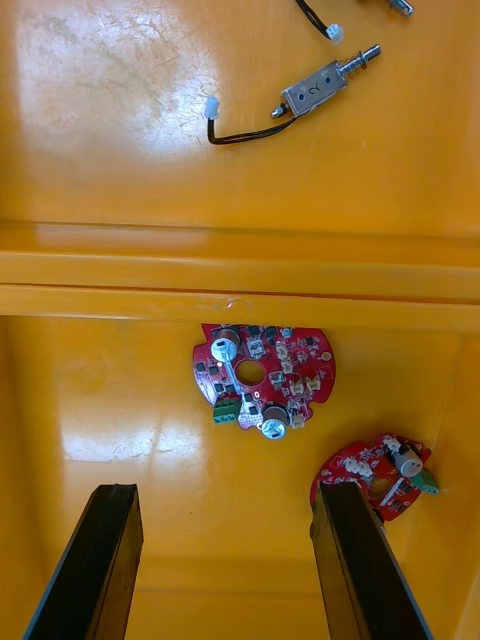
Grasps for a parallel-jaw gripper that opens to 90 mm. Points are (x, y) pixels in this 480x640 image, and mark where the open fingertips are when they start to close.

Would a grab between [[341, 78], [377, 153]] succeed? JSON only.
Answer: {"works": false, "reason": "finger_hits_object"}

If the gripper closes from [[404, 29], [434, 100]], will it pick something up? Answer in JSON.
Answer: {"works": false, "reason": "misses"}

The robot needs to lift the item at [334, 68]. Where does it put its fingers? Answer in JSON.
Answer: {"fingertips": [[305, 53], [337, 119]]}

